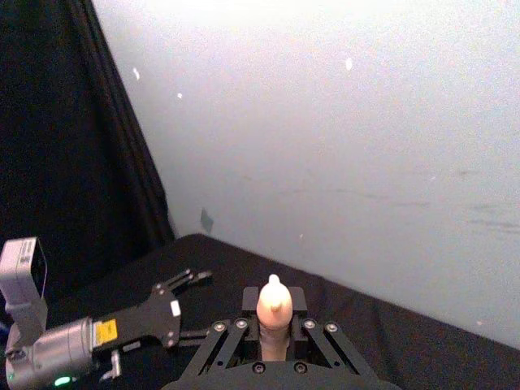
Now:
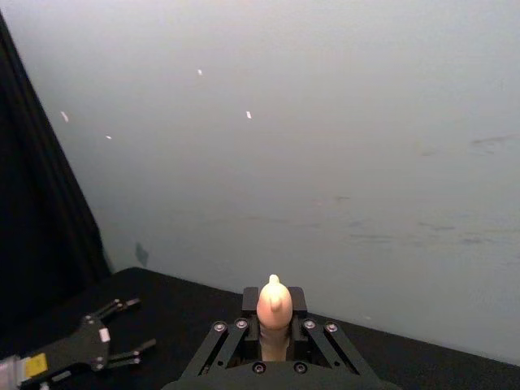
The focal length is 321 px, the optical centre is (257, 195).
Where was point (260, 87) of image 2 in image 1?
[369, 26]
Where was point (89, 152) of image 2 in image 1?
[159, 111]
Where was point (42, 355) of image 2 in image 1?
[113, 321]
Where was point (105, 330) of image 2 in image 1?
[175, 302]
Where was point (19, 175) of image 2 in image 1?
[92, 133]
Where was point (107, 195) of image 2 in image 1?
[175, 157]
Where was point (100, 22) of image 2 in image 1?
out of view
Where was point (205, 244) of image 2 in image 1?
[277, 216]
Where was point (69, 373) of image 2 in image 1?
[139, 344]
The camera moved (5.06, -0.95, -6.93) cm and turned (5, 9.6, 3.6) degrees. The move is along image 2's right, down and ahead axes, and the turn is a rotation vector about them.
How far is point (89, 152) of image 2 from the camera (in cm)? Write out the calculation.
Match in image 1: (159, 111)
Lens distortion: small
Without the rotation = (159, 111) rotated by (-5, -9.6, -3.6) degrees = (94, 144)
Shift in y = 144 − 152 = -8 px, too small to triangulate
Estimated depth ≈ 84.0 cm
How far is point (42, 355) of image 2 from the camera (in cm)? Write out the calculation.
Match in image 1: (113, 321)
Lens distortion: small
Without the rotation = (113, 321) rotated by (-5, -9.6, -3.6) degrees = (45, 381)
Shift in y = 381 − 355 = 26 px
Pixels from centre = 381 − 195 = 186 px
Depth = (focal length × move down − pixels from centre × move ahead) ÷ shift = (321 × (-0.95) − 186 × (-6.93)) ÷ 26 = (-304.95 − (-1288.98)) ÷ 26 = 984.03 ÷ 26 = 37.8 cm
